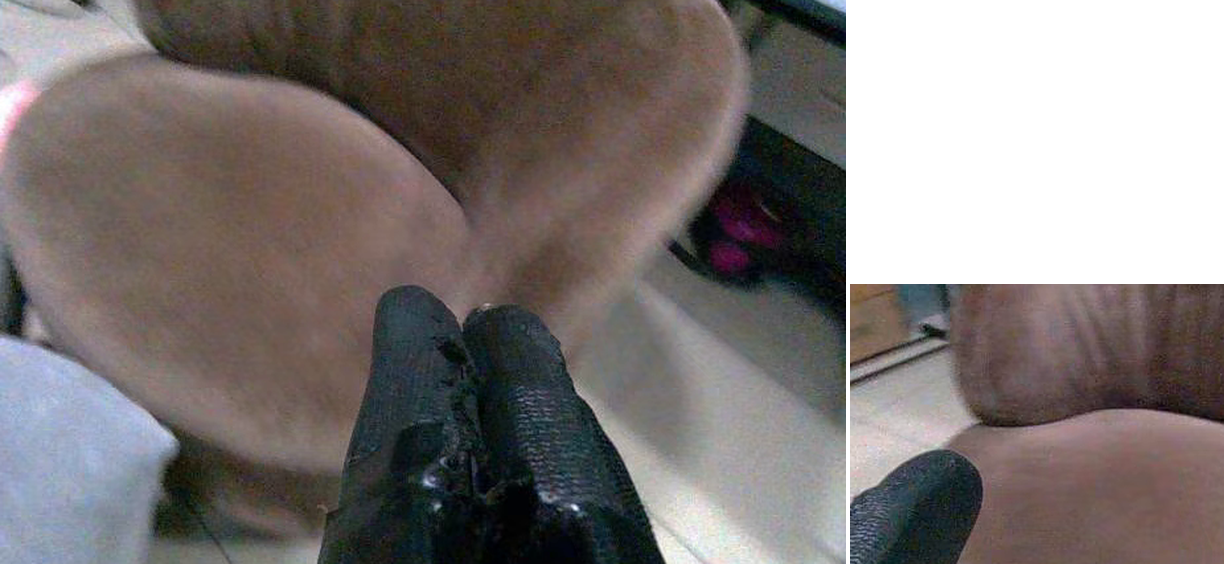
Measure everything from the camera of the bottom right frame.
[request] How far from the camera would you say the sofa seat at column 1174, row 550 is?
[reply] Approximately 56.0 centimeters.
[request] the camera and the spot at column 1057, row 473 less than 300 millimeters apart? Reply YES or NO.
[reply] NO
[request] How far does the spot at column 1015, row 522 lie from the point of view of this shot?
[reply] Roughly 63.4 centimeters from the viewpoint.
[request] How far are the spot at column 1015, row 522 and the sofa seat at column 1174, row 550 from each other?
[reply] I'd say 19.0 centimeters.
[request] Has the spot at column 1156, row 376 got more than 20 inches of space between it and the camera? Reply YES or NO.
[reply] YES
